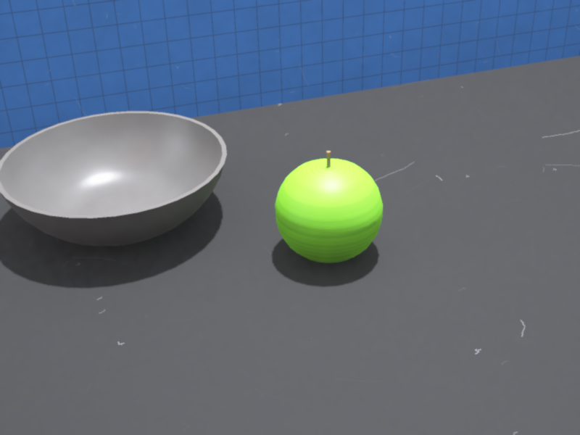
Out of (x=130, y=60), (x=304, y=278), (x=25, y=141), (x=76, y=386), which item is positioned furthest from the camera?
(x=130, y=60)

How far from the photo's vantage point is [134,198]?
0.589 meters

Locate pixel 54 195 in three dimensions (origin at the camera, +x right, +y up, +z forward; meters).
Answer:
(-0.165, 0.015, 0.580)

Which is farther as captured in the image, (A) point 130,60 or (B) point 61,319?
(A) point 130,60

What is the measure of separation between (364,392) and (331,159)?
0.503ft

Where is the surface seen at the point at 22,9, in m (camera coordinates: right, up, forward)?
(-0.266, 0.207, 0.824)

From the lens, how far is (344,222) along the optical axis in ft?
1.589

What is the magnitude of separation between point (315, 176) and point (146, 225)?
0.352 ft

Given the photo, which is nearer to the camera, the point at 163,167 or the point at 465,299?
the point at 465,299

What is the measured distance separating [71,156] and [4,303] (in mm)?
144

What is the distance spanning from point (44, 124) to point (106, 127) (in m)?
0.307

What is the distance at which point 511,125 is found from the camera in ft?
2.240

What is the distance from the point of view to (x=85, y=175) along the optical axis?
0.602 metres

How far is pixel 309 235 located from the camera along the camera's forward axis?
1.605 feet

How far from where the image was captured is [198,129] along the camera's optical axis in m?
0.593

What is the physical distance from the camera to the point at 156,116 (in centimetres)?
61.0

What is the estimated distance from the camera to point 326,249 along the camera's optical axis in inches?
19.39
